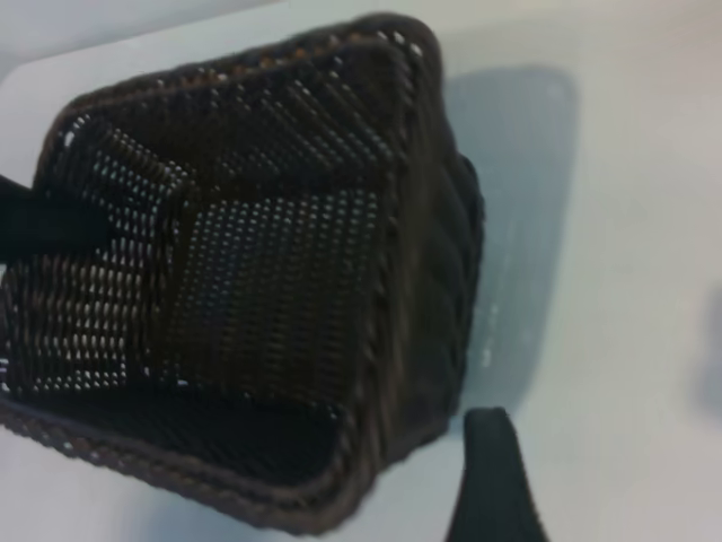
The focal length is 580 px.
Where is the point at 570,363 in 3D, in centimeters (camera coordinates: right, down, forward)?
(10.4, 5.3, 29.5)

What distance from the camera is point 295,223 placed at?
382mm

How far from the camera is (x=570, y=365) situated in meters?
0.29

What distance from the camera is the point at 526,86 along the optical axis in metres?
0.38

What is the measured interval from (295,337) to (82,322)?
0.14 metres

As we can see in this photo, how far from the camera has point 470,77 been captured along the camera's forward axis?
1.318 feet

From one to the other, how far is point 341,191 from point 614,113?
171 mm

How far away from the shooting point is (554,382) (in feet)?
0.96

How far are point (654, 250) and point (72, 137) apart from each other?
352 mm

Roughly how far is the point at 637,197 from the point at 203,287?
27.6cm

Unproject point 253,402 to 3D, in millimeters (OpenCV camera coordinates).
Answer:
(-66, 85, 344)

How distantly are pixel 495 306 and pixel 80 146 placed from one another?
279 mm

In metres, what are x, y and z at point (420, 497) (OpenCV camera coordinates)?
(0.028, 0.121, 0.295)

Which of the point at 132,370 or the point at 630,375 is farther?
the point at 132,370

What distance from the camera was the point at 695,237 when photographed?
297 millimetres

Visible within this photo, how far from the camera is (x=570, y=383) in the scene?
11.41 inches

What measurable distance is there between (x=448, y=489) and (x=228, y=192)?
0.803ft

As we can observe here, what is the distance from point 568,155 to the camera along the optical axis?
348 mm

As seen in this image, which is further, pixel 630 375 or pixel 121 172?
pixel 121 172

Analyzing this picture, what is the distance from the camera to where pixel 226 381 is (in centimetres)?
35.9
